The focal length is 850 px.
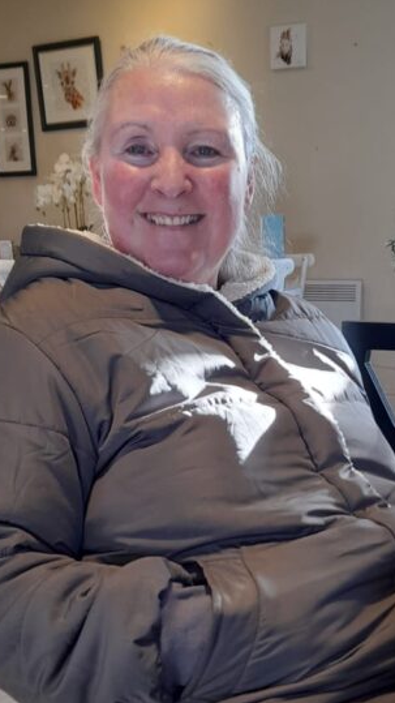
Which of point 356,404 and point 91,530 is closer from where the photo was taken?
point 91,530

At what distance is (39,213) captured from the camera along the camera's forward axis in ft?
17.6

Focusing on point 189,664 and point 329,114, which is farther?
point 329,114

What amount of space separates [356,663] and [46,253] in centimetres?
61

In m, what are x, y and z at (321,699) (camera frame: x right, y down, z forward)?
(0.12, 0.34, 0.79)

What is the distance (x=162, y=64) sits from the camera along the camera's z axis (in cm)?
123

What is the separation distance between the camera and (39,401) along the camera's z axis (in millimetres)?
902

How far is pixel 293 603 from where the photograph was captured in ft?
2.63

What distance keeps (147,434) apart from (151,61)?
57 cm

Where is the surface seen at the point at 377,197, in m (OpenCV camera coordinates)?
(0.92, -0.77, 4.39)

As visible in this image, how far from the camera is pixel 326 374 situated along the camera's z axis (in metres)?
1.24

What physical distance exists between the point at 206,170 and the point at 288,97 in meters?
3.55

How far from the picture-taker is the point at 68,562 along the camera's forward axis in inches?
32.0

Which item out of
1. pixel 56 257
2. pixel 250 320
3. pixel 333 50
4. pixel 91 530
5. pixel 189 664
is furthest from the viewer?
pixel 333 50

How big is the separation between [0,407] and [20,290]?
22 cm

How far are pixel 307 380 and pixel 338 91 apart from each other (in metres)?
3.56

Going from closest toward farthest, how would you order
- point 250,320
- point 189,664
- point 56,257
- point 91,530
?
point 189,664 → point 91,530 → point 56,257 → point 250,320

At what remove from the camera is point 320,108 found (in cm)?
450

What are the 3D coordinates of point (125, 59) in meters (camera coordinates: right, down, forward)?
(-0.10, -0.41, 1.27)

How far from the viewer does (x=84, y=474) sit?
3.02 ft

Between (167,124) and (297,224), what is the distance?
3.48 metres

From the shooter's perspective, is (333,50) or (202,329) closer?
(202,329)

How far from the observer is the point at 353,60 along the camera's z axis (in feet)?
14.4
